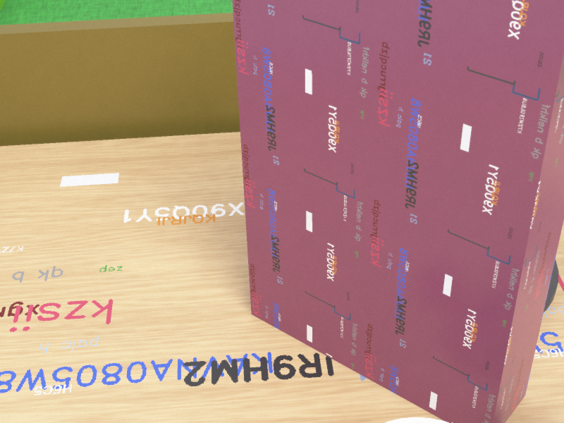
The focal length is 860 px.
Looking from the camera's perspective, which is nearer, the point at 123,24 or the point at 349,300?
the point at 349,300

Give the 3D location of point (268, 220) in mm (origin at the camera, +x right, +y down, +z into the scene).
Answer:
(-9, 6, 584)

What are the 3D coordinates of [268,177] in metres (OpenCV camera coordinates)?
(-0.008, -0.022, 0.562)

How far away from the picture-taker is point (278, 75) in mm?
510

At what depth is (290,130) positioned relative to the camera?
52.6cm

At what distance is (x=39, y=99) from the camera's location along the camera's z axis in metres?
0.85

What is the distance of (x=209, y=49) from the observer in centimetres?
82.9

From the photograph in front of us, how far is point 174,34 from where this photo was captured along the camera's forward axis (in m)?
0.82

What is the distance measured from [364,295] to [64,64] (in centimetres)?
42.1

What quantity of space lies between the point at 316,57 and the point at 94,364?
28.4cm

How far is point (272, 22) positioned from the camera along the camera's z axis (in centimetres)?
49.2

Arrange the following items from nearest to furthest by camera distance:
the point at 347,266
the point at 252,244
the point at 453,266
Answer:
the point at 453,266, the point at 347,266, the point at 252,244

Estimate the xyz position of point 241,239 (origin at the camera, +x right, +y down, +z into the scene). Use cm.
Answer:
(-3.4, 2.3, 72.9)

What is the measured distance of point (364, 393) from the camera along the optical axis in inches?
23.29

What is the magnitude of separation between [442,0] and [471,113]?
59 mm

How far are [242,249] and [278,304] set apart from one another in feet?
0.34

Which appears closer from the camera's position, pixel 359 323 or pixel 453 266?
pixel 453 266

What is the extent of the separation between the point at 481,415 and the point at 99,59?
49.4 cm

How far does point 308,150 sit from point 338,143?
0.084 feet

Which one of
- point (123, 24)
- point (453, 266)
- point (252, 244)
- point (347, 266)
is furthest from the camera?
point (123, 24)

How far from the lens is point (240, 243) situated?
0.72 meters

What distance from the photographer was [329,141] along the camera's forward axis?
0.51m
